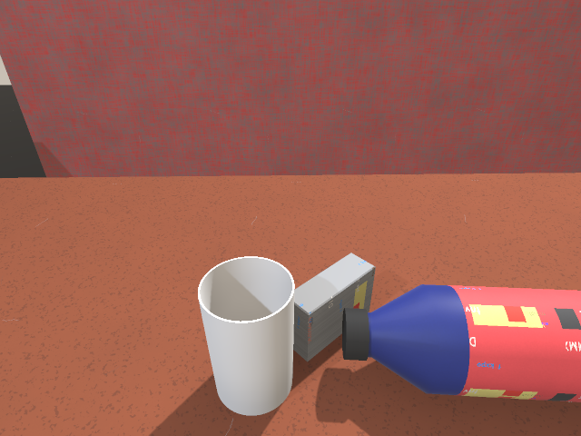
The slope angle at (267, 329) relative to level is 89°.
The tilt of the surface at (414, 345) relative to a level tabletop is 58°.
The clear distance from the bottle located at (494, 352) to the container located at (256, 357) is 3.0 cm.
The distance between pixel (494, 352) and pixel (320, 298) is 9.8 cm.
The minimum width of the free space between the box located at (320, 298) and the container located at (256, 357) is 0.8 cm.
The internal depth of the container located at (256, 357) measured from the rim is 7.4 cm.
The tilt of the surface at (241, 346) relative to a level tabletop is 89°.
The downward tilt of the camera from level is 33°.
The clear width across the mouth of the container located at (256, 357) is 4.8 cm.
